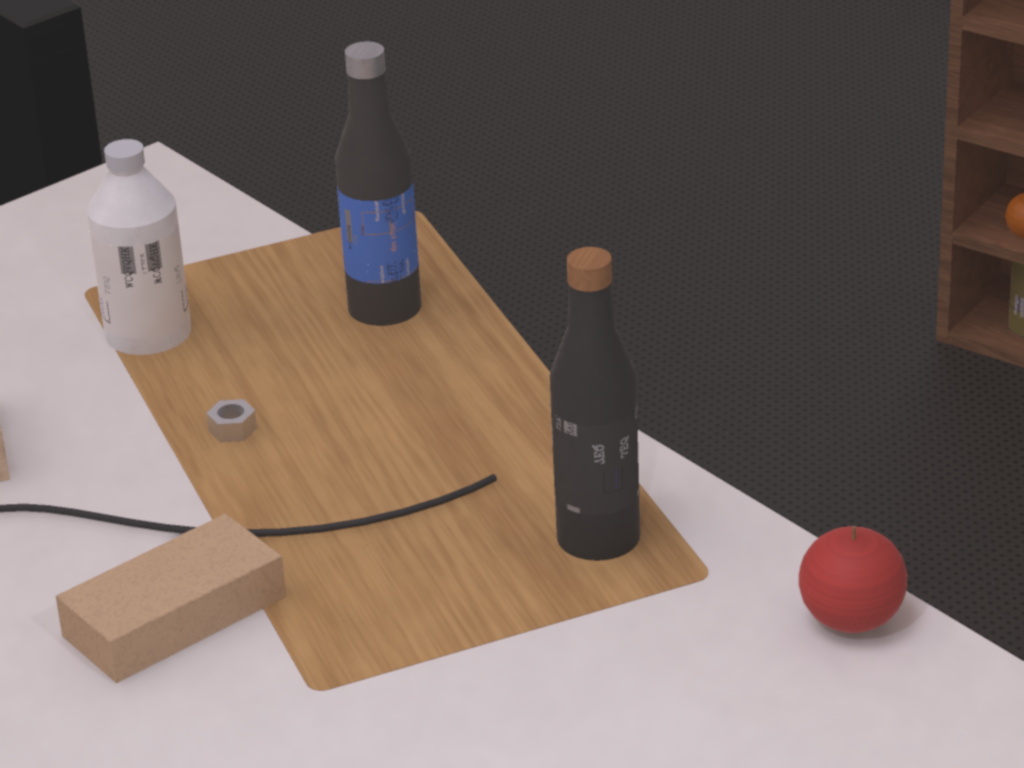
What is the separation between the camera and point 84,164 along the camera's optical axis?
11.286 feet

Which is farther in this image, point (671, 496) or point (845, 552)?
point (671, 496)

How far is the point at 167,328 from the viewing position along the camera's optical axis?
7.510 feet

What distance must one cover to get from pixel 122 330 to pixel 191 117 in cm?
234.4

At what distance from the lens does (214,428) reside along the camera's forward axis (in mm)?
2185

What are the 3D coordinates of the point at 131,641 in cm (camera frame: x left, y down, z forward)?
(25.6, 17.3, 193.9)

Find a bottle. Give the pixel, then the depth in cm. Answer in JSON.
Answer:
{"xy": [137, 256], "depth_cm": 224.5}

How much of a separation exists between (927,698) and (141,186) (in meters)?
0.747

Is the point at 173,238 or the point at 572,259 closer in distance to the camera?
the point at 572,259

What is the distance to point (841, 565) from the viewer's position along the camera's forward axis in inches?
75.66

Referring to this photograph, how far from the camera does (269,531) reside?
2.077m

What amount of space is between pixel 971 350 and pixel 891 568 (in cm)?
203.2

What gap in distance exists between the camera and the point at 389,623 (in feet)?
6.527

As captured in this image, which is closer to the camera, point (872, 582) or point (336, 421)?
point (872, 582)

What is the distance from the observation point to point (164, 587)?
1.974 meters

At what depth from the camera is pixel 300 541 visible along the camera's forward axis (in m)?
2.074

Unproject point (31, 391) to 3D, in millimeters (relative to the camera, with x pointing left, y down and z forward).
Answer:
(376, 6, 2258)

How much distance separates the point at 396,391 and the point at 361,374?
3.9 cm
